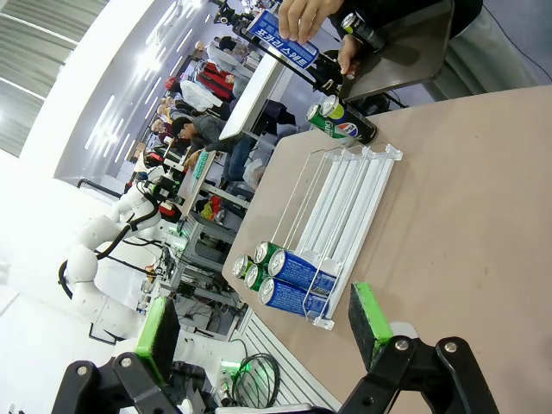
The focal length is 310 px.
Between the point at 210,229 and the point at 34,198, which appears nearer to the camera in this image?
the point at 210,229

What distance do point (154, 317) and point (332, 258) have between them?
0.56 metres

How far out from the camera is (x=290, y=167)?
1039 mm

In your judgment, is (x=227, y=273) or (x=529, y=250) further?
(x=227, y=273)

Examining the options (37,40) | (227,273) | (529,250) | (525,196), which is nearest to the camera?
(529,250)

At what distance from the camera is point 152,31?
3529 mm

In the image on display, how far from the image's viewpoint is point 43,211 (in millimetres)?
3110

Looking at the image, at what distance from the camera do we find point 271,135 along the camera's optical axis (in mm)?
3610

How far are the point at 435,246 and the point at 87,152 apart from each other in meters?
4.41

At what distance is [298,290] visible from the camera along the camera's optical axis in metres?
0.56

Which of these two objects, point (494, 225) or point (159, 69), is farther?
point (159, 69)

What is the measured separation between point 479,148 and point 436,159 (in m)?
0.09

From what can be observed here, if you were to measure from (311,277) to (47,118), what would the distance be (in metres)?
3.89

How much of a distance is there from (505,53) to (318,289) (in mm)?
842

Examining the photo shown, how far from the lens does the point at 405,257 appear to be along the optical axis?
1.604ft

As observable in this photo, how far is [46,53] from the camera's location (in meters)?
2.70

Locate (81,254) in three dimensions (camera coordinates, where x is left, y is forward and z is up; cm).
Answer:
(61.5, 85.7, -12.5)

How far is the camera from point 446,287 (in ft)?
1.31

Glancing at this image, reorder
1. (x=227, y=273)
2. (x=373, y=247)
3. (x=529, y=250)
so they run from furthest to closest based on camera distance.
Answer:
(x=227, y=273) → (x=373, y=247) → (x=529, y=250)

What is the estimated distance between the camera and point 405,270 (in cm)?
47.7

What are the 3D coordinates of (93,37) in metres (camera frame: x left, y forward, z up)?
(2.238, 2.953, 2.166)

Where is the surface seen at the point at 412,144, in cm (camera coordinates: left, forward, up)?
(-27.0, 57.5, 13.9)

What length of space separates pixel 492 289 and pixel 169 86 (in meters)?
4.48
